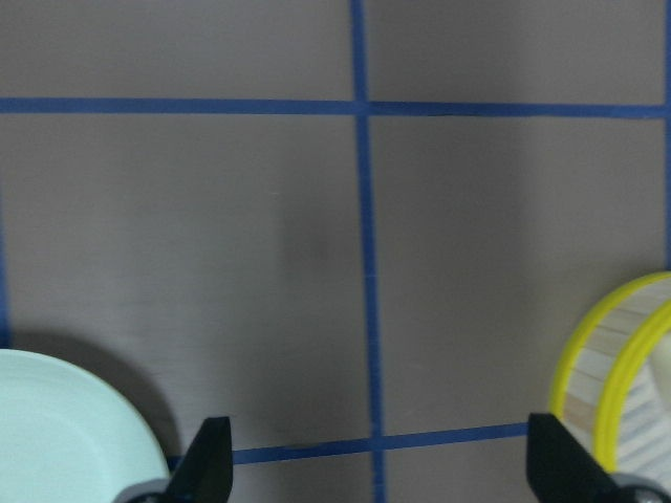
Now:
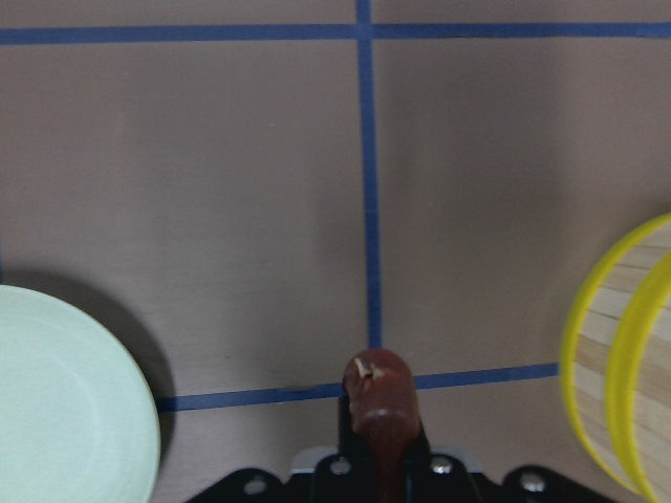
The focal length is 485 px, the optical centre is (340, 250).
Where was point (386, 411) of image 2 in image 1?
moved
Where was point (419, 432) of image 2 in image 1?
on the gripper
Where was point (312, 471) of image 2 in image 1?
on the gripper
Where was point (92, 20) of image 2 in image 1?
[173, 96]
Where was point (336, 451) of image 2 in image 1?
on the gripper
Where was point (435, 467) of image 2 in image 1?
on the gripper
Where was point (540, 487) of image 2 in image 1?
on the gripper
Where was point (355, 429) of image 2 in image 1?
on the gripper
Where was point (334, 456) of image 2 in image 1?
on the gripper
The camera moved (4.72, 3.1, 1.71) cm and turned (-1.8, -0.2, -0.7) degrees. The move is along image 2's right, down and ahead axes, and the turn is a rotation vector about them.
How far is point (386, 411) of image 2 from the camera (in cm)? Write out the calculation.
Match in image 1: it moved, so can't triangulate
Estimated depth ≈ 12.8 cm
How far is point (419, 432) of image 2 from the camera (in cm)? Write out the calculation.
Match in image 1: it moves with the camera, so can't triangulate
Estimated depth ≈ 13.3 cm
